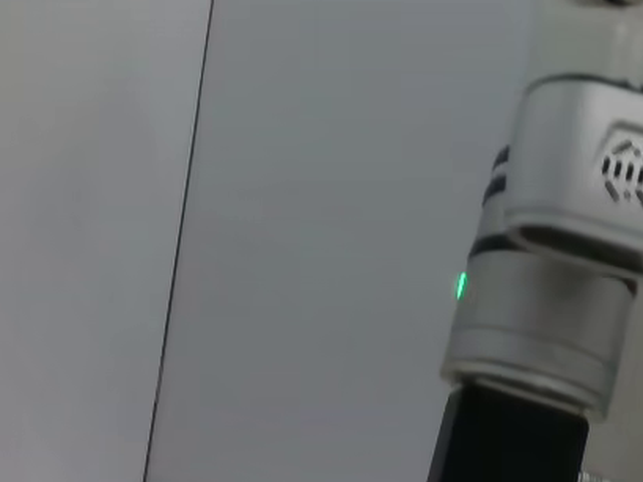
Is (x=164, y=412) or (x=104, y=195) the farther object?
(x=164, y=412)

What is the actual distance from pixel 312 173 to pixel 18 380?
0.348 metres

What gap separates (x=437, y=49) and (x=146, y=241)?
0.320 meters

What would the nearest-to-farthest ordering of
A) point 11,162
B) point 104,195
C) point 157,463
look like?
point 11,162, point 104,195, point 157,463

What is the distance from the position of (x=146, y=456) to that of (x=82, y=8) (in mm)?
442

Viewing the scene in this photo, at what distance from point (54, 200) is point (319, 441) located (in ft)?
1.156

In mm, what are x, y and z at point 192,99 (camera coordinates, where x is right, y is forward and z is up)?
(-124, 924, 136)

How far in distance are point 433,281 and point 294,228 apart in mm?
141

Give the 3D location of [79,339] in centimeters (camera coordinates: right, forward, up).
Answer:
(-19.8, 77.7, -8.1)

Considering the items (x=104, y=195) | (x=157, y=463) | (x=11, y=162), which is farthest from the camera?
(x=157, y=463)

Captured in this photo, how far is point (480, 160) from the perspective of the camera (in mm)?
885

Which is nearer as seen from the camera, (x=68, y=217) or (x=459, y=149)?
(x=68, y=217)

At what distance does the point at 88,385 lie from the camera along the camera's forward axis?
0.802 meters

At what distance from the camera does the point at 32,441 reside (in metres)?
0.728

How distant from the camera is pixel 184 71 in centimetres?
90.1

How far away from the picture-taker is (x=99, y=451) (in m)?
0.838

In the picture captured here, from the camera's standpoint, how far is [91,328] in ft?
2.599

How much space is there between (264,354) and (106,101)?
0.955 feet

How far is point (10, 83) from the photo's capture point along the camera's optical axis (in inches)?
25.35

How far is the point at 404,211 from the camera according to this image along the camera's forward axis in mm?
895

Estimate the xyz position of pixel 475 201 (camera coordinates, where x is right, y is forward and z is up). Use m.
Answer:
(0.141, 0.884, 0.036)

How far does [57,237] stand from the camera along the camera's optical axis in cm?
72.5

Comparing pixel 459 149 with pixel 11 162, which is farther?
pixel 459 149
